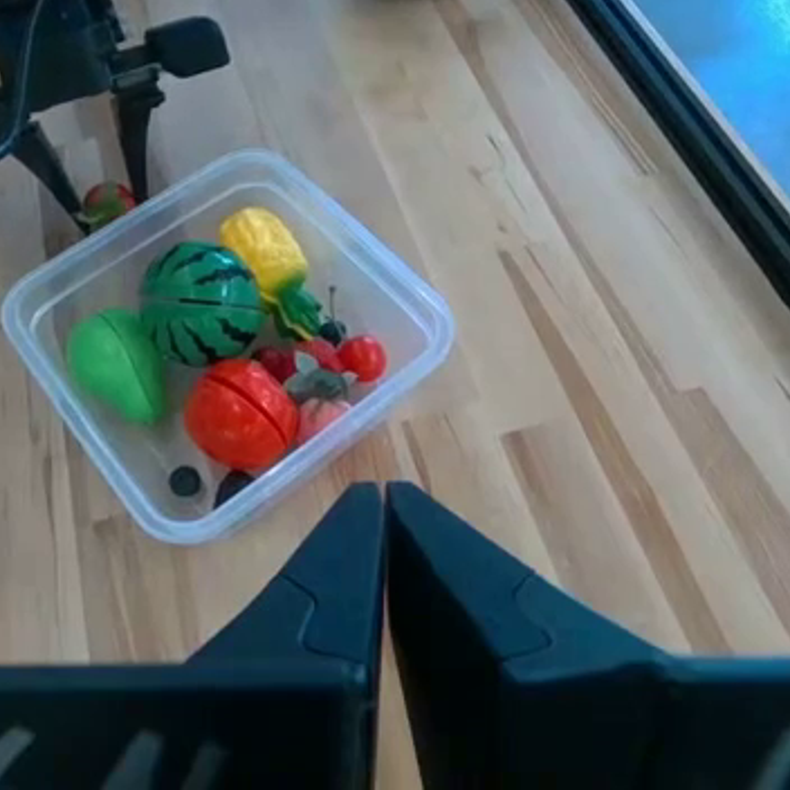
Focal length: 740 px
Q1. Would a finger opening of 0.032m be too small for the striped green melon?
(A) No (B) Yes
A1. B

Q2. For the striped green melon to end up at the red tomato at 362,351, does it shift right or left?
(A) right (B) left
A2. A

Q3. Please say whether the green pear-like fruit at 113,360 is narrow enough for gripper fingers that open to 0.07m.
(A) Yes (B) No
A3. A

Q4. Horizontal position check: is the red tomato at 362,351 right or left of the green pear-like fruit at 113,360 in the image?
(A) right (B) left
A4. A

